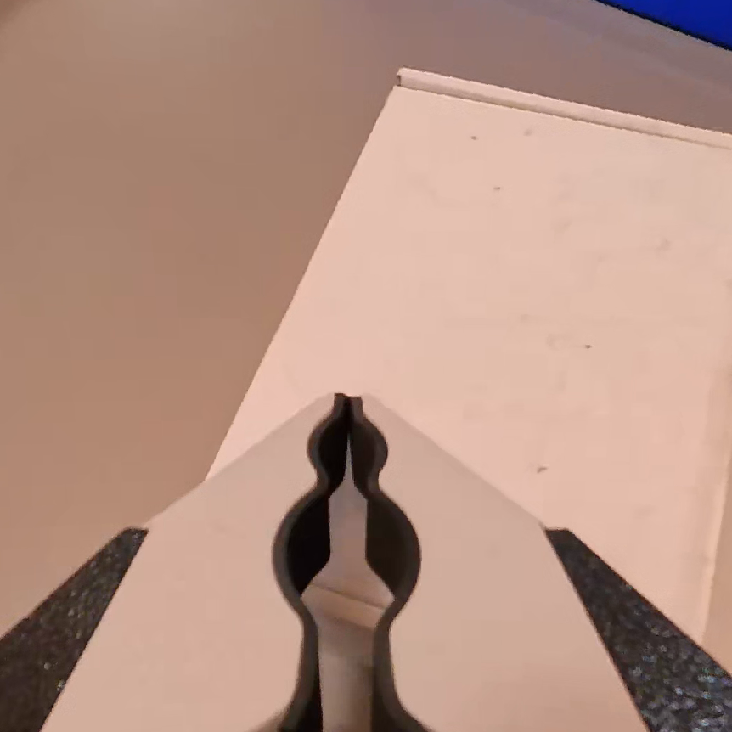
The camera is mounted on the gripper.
The estimated depth of the surface at (402,426) from the camera is 12.1 cm.
Relative to the camera, the surface at (453,195) is deeper than the surface at (456,575) by 10.2 cm.
From the viewpoint, the surface at (248,203) is farther than the surface at (198,624) by approximately 18.6 cm.
The range from the camera to the surface at (439,674) is 7.1 cm.
